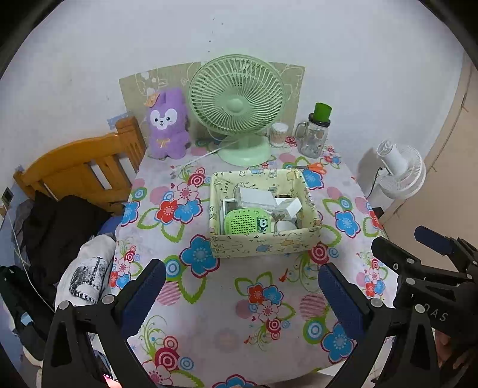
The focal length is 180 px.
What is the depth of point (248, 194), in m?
0.38
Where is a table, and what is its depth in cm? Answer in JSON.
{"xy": [209, 316], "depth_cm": 29.3}
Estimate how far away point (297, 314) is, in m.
0.30
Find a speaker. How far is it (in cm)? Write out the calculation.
Position in the image: (243, 221)
Endpoints: (223, 222), (270, 219)
Span in the image = √((270 − 223)² + (222 − 219)²) = 47 px
Physical span ≈ 9.1 cm
Distance from the camera = focal length × physical span ÷ span in the image = 180 × 9.1 ÷ 47 = 34.9 cm
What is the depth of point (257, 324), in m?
0.29
